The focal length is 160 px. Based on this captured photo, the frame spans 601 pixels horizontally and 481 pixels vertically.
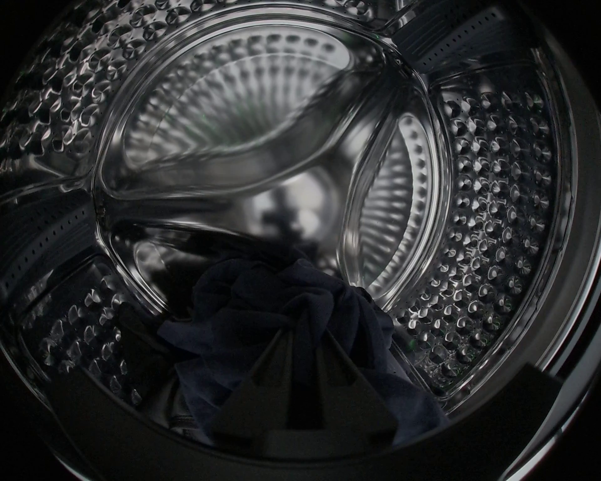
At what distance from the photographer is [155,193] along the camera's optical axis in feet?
0.401

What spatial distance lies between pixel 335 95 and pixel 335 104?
11 millimetres

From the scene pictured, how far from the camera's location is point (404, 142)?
17.0cm

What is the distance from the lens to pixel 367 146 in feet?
0.460

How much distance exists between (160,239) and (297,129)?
0.183 meters

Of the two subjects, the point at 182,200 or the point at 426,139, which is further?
the point at 426,139

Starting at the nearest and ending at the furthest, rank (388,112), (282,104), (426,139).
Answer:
(282,104)
(388,112)
(426,139)

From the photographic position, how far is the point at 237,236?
14.4 centimetres

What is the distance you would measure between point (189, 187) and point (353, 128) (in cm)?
16.2

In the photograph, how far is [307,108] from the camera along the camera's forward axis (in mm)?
116

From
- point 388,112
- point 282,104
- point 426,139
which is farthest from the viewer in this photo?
point 426,139

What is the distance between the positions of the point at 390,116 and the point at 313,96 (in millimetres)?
96

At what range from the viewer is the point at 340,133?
0.130m

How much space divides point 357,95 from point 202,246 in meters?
0.217

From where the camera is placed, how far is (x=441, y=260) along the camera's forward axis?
220 mm

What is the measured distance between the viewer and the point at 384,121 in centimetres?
13.9

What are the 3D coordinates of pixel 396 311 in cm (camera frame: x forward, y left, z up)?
(24.8, -17.1, -12.6)

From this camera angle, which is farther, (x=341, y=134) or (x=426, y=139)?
(x=426, y=139)

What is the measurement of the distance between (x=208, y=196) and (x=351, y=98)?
6.40 inches

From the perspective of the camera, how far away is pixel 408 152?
6.97 inches

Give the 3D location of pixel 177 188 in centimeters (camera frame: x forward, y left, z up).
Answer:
(12.5, 11.4, 4.8)

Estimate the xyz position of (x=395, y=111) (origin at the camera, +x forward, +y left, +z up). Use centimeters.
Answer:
(14.3, -11.3, 15.3)
